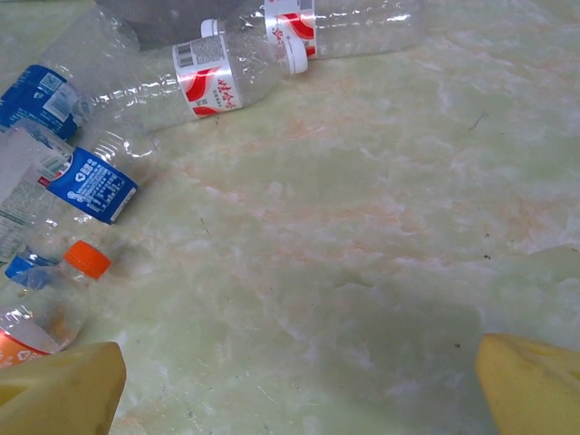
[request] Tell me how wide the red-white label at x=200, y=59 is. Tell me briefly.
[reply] 4.7 centimetres, roughly.
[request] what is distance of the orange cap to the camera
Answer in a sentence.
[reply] I'd estimate 25.6 centimetres.
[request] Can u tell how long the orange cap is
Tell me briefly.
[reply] Looks like 3.1 centimetres.
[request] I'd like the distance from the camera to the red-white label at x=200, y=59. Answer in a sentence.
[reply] Its depth is about 31.6 centimetres.
